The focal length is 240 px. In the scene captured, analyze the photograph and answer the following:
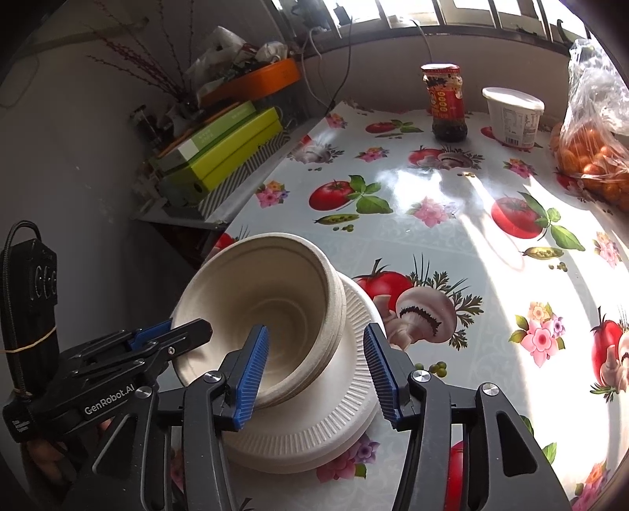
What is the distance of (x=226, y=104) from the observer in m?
0.479

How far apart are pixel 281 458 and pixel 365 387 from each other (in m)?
0.074

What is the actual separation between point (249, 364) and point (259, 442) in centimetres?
9.5

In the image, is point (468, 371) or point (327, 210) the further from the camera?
point (327, 210)

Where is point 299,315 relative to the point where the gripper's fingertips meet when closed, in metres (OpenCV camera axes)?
(-0.012, 0.001, 0.057)

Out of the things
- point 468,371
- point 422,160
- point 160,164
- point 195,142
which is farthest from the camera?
point 160,164

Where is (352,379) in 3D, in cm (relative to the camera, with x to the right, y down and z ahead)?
(2.6, 7.6, 15.0)

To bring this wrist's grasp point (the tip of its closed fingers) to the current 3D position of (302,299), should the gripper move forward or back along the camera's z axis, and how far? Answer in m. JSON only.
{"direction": "forward", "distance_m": 0.057}

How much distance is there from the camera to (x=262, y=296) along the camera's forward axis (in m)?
0.203

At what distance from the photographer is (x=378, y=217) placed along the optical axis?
0.269 m

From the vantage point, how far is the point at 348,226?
0.279 metres

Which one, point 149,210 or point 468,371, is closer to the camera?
point 468,371

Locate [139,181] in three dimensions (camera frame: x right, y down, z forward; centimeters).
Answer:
(-71.3, -35.1, 75.8)

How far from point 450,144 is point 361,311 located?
341 millimetres

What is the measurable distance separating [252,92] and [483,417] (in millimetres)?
676

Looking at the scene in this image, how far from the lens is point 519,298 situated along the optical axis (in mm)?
150

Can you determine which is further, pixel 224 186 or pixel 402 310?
pixel 224 186

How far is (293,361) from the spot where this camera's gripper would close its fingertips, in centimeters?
5.2

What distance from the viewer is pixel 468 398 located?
6.6cm

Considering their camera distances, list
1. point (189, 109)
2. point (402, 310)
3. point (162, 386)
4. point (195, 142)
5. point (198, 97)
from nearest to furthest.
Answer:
point (402, 310) → point (162, 386) → point (195, 142) → point (198, 97) → point (189, 109)

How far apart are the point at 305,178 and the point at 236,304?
0.267 metres

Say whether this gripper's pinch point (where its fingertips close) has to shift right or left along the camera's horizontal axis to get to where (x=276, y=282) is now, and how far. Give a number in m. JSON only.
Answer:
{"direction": "left", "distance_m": 0.032}

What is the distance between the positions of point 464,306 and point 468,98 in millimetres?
528

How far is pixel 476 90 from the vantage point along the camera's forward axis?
1.148 feet

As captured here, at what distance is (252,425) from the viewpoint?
14.9 cm

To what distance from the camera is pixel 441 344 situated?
0.527ft

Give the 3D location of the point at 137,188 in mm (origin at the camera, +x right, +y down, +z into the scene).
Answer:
(-720, -323, 759)
